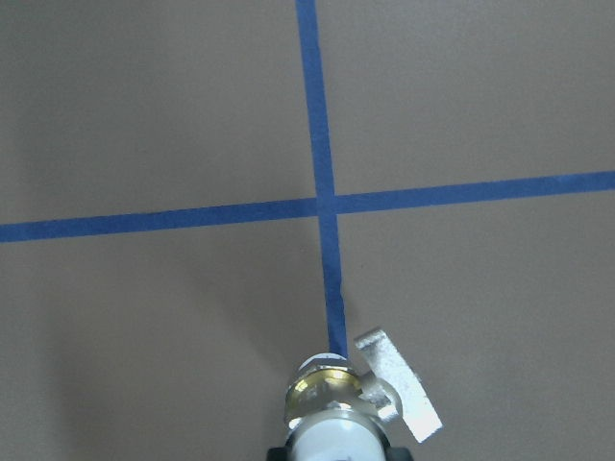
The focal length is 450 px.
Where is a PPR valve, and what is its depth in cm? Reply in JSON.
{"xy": [340, 408], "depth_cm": 17.3}
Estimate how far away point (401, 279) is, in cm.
24.1
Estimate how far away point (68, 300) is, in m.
0.246
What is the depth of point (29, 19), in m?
0.234
